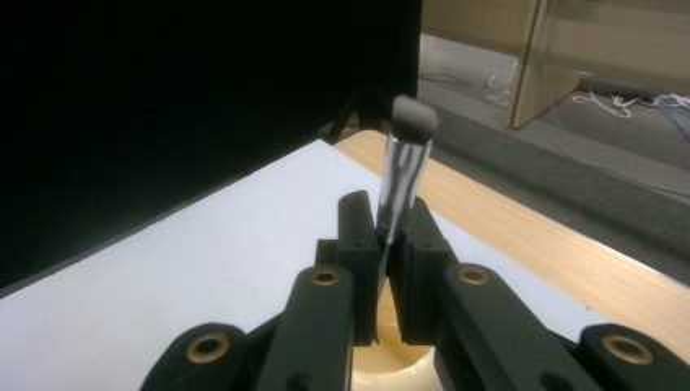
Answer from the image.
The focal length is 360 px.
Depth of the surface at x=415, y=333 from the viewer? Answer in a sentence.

The distance from the camera to the surface at x=415, y=333 is 8.1 centimeters.

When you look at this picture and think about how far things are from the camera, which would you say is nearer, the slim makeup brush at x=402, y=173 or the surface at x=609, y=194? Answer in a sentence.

Between the slim makeup brush at x=402, y=173 and the surface at x=609, y=194, the one that comes first in depth is the slim makeup brush at x=402, y=173.

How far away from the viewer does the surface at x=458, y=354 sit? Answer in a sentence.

In camera coordinates, the surface at x=458, y=354 has a depth of 6.6 centimeters.

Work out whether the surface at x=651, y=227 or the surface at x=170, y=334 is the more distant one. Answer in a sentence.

From the camera's viewpoint, the farther of the surface at x=651, y=227 and the surface at x=170, y=334 is the surface at x=651, y=227.

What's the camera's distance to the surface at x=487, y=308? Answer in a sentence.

From the viewpoint of this photo, the surface at x=487, y=308 is 6.0 centimeters away.

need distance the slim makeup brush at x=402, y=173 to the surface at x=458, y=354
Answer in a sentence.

A string stretched from the slim makeup brush at x=402, y=173 to the surface at x=458, y=354 would measure 3.6 centimeters.

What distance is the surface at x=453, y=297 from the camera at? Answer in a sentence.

From the lens, the surface at x=453, y=297 is about 6.5 centimeters away.

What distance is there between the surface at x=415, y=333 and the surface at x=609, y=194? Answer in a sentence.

From the surface at x=415, y=333 to the surface at x=609, y=194 it is 170.4 centimeters.

